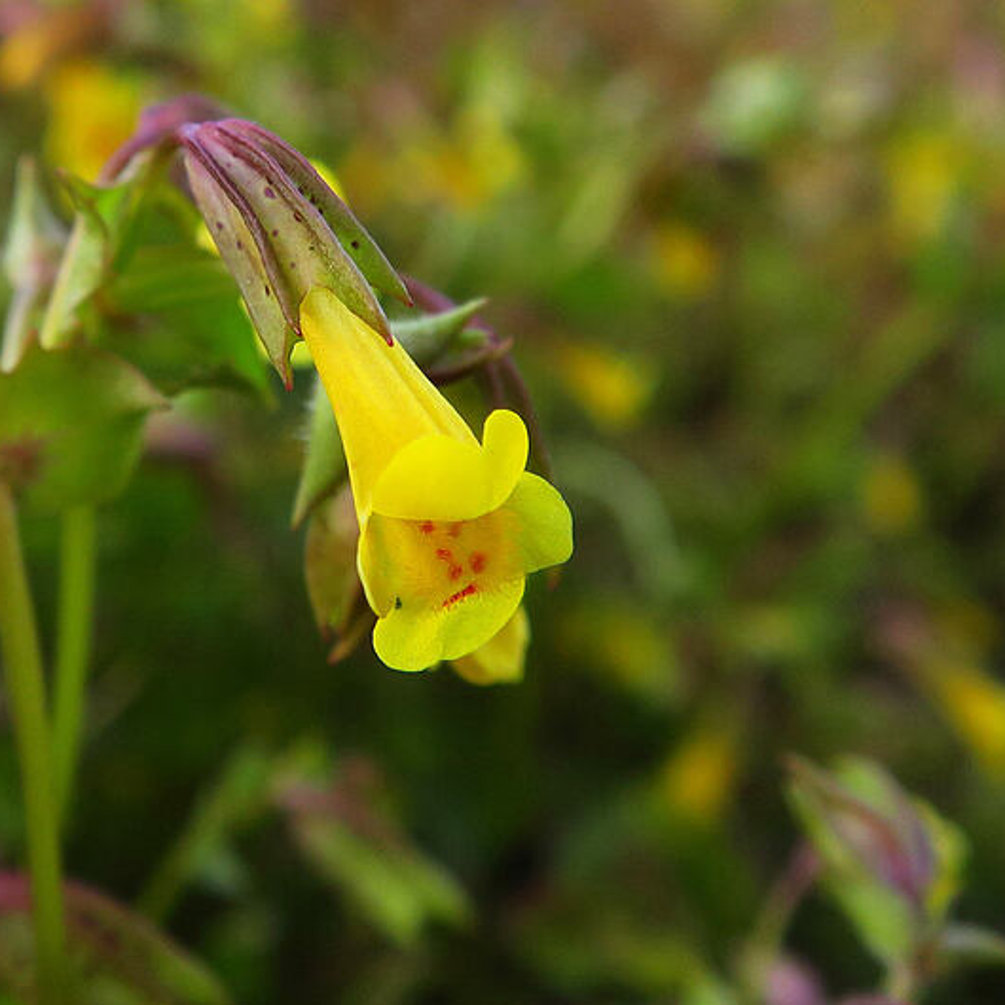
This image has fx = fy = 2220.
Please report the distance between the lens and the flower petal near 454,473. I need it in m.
Approximately 0.067m.
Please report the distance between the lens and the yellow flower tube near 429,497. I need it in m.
Approximately 0.067m.
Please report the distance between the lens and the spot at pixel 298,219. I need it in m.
Approximately 0.069m.
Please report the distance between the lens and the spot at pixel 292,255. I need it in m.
Approximately 0.070m.
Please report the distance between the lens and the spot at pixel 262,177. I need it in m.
Approximately 0.070m.
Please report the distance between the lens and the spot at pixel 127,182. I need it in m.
Approximately 0.077m.
